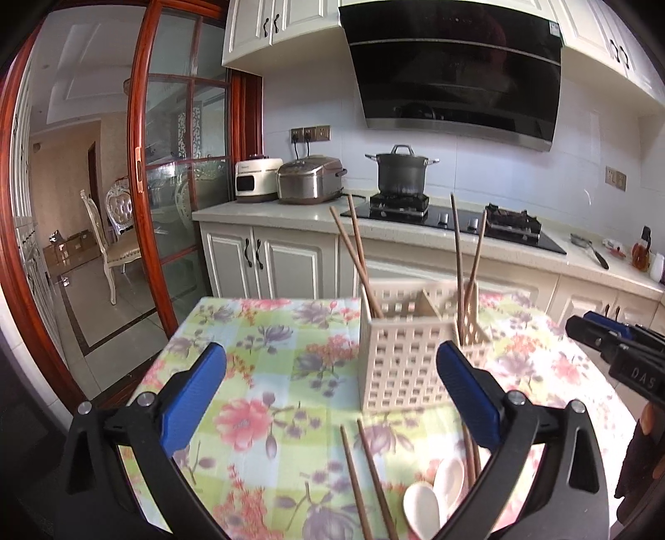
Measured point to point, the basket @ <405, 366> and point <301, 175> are 38 in apart.
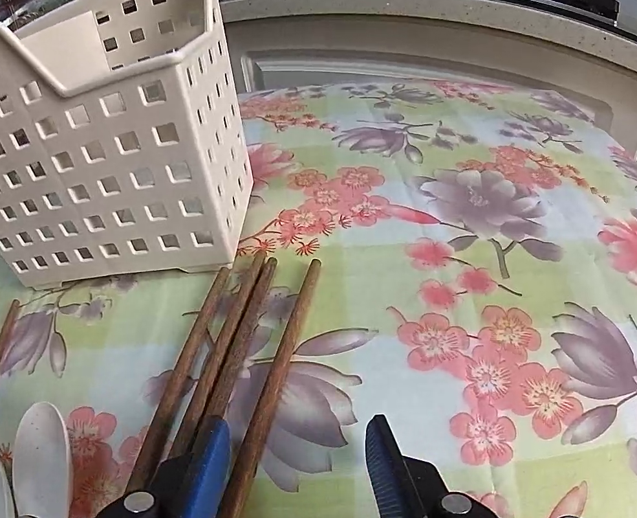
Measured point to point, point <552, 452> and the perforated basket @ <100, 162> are 8 in apart.
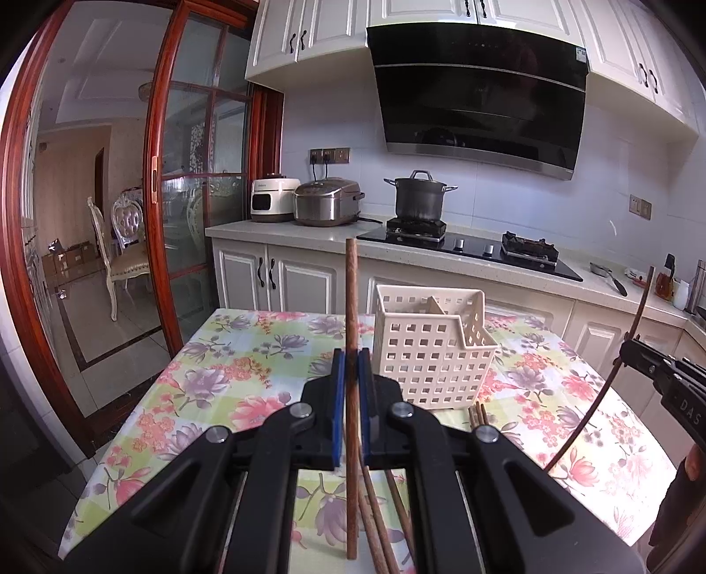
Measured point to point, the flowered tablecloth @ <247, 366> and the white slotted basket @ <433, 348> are 11 in apart.
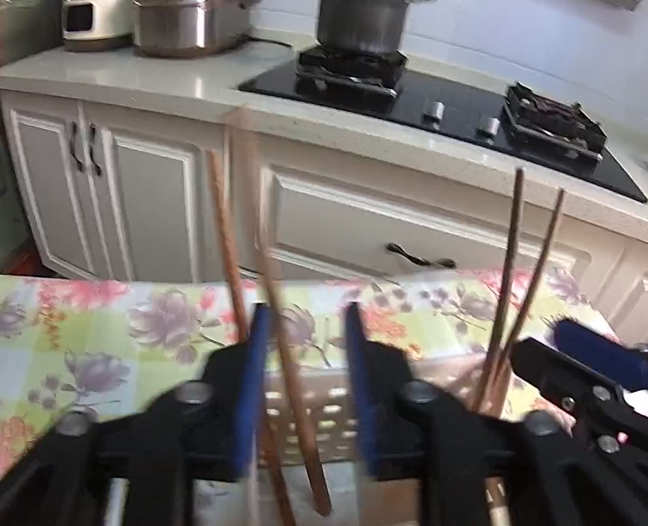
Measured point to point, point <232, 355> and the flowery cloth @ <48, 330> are 13 in apart.
